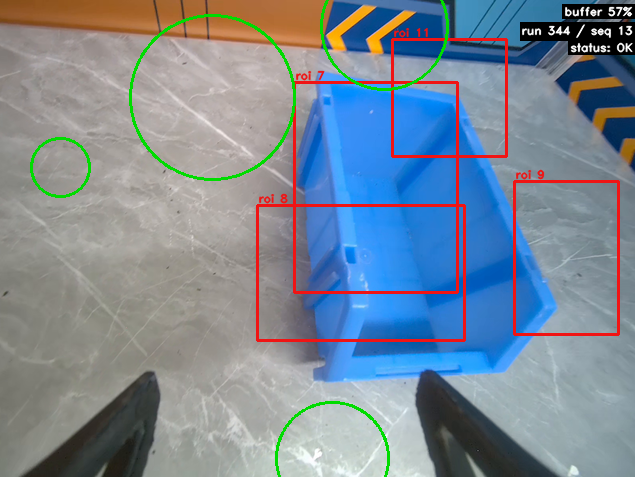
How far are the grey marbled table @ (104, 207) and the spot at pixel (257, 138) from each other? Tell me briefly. They're about 0.187m apart.
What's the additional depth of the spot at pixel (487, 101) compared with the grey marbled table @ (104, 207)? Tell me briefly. Depth difference is 0.287m.
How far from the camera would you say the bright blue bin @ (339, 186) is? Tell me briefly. I'd estimate 0.193m.
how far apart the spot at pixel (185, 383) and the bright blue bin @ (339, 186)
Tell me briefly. Looks like 0.191m.
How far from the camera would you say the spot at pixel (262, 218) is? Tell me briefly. Maybe 0.291m.
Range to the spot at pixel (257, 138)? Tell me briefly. Looks like 0.337m.
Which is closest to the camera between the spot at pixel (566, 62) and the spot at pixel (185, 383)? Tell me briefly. Pretty sure it's the spot at pixel (185, 383).
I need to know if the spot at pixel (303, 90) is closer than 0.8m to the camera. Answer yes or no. yes
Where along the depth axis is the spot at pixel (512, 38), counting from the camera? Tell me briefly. That's 0.616m.
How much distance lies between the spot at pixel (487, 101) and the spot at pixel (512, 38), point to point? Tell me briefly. approx 0.210m
